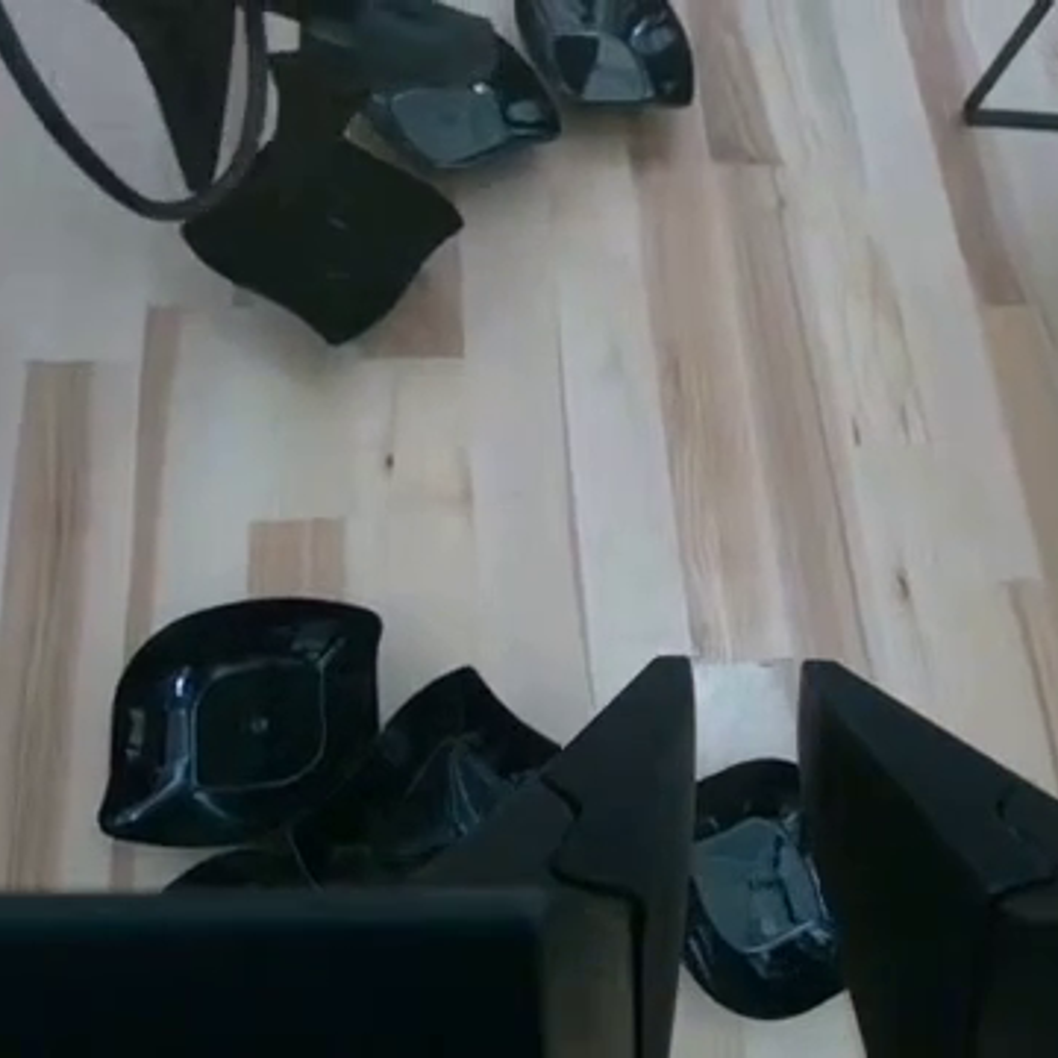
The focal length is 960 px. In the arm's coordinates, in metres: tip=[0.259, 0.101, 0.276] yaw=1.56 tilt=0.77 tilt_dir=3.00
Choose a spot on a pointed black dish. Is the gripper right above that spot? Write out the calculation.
Pointed black dish: pixel (248, 686)
Where the gripper would land: (584, 865)
Error right in the picture ≈ -0.125 m
Error up in the picture ≈ 0.057 m
Picture right, in the arm's axes = (cos(yaw), sin(yaw)) = (cos(1.56), sin(1.56)) = (0.011, 1.000)
Picture up, in the arm's axes = (-sin(yaw), cos(yaw)) = (-1.000, 0.011)
Move = error right × picture right + error up × picture up = -0.125 × (0.011, 1.000) + 0.057 × (-1.000, 0.011) = (-0.058, -0.124) m
Target = tip + move = (0.259, 0.101) + (-0.058, -0.124) = (0.201, -0.023) m
Distance to move = √((-0.058)² + (-0.124)²) = 0.137 m
Lined up (within 0.02 m)? 0.137 ≥ 0.02, so no
